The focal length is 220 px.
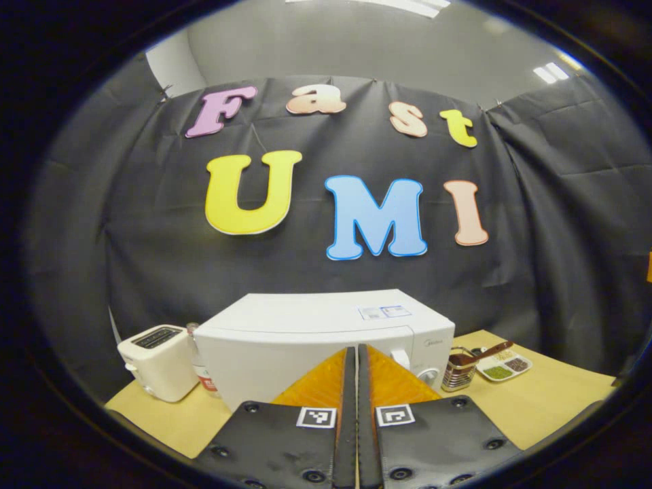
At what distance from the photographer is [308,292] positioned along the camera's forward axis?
68.9cm

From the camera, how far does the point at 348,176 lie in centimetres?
74.8

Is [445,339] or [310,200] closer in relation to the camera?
[445,339]

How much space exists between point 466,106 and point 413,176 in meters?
0.958

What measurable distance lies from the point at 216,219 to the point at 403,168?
0.723 metres

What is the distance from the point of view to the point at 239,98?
2.582 feet

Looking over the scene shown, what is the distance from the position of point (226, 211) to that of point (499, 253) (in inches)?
43.61

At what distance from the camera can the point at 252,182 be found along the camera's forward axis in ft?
2.332

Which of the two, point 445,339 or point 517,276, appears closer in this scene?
point 445,339

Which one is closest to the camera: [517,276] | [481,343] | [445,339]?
[445,339]

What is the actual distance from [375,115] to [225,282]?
1000 mm

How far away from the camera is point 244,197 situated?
2.293 ft

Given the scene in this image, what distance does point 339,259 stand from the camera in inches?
27.86

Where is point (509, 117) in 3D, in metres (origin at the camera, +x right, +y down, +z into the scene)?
(1.115, -0.938, 0.754)

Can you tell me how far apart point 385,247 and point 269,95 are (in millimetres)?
983

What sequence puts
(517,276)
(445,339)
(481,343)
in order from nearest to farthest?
(445,339), (481,343), (517,276)

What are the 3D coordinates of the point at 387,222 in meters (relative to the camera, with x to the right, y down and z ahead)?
(0.214, -0.089, 0.734)

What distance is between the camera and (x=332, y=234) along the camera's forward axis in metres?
0.715

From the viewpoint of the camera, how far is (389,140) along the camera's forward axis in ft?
2.628

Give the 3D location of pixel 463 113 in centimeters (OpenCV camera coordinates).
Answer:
(82.2, -95.5, 91.5)

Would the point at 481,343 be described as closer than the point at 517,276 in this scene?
Yes

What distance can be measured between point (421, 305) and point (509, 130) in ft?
4.477

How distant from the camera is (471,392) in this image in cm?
32.5
